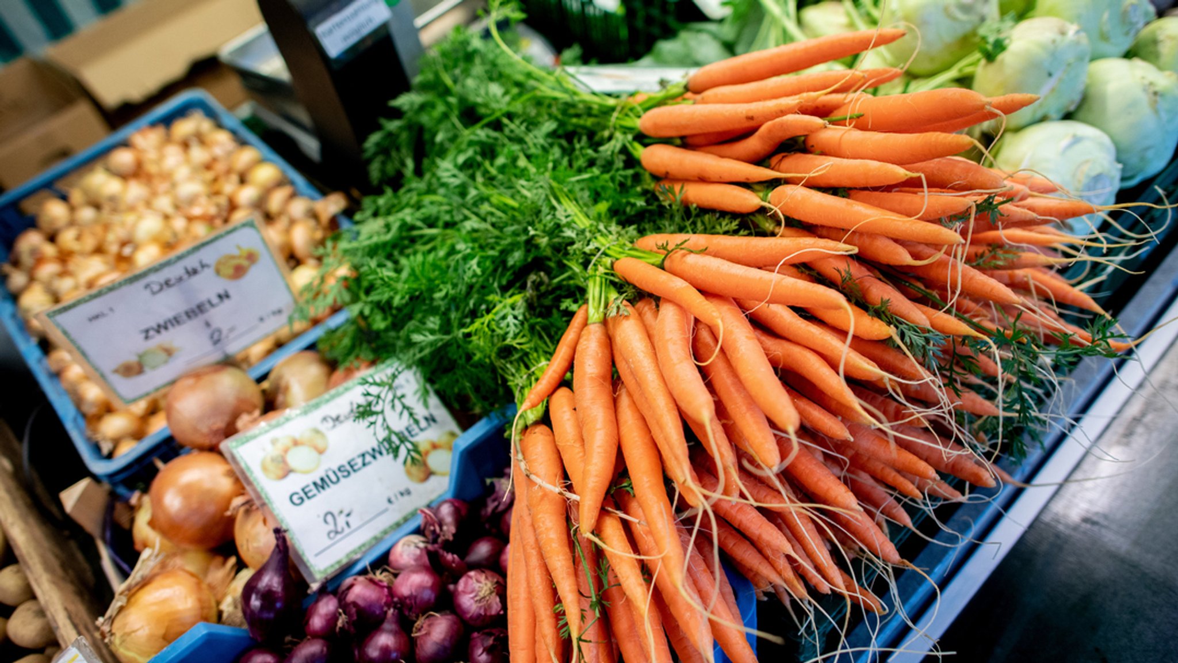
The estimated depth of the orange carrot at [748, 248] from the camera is 0.465 metres.
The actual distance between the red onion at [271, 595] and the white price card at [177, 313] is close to 0.275 metres.
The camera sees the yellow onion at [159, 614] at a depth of 0.506 metres.
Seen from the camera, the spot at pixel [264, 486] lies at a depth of 0.540 metres.
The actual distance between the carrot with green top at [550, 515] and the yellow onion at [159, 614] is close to 0.313 metres.
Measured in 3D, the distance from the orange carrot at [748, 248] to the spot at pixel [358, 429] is 0.346 metres.
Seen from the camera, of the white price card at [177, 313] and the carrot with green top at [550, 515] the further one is the white price card.
